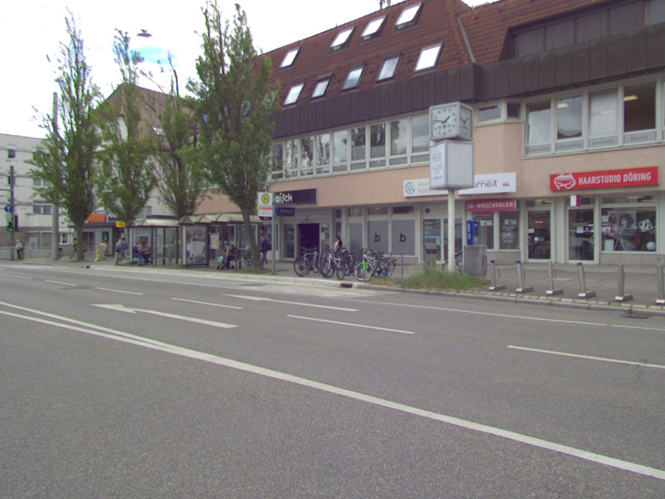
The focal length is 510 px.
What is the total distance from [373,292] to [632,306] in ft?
22.9

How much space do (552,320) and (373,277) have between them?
8160 mm

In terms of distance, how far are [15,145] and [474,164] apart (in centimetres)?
6973

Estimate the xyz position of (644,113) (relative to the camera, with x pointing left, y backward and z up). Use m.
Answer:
(-14.32, -22.82, 6.09)

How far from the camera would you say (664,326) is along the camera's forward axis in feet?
27.5

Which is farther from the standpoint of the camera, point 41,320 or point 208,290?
point 208,290

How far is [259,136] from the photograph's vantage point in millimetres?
23128

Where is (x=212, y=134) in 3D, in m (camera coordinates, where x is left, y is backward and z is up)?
(5.38, -23.03, 5.03)

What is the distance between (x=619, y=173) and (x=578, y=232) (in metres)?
3.96

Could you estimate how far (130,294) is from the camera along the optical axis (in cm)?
1418

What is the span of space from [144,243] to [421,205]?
1752 cm

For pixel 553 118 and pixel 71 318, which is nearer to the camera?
pixel 71 318

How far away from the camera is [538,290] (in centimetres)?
1326

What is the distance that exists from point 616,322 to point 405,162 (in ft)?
51.8

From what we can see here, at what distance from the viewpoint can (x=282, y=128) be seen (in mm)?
28841

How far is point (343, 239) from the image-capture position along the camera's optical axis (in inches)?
1091

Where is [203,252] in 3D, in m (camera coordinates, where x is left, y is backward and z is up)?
(6.99, -28.07, -0.12)

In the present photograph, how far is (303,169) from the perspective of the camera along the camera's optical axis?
28507 mm

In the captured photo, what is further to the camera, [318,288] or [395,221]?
[395,221]

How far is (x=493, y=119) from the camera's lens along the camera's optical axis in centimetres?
2433

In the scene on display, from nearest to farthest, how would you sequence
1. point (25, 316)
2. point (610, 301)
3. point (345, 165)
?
point (25, 316) < point (610, 301) < point (345, 165)

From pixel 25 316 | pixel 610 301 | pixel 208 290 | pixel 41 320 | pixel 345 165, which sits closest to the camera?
pixel 41 320

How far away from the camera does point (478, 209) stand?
867 inches
